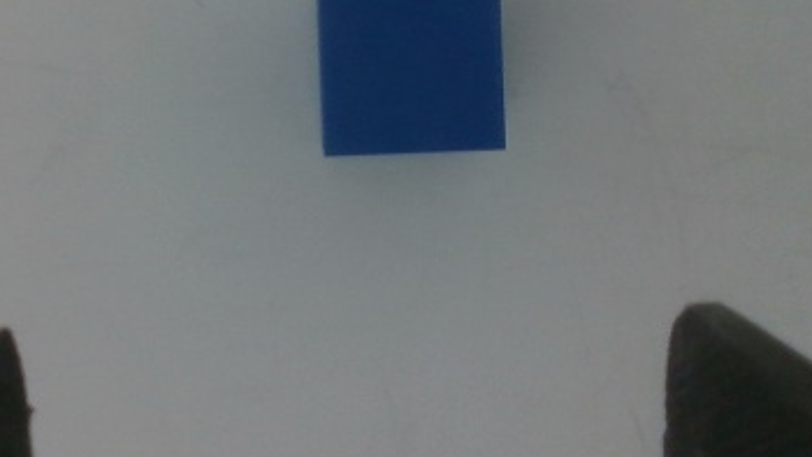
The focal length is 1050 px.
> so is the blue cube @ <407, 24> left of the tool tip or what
no
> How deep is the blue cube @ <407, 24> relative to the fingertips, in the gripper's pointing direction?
about 0.172 metres
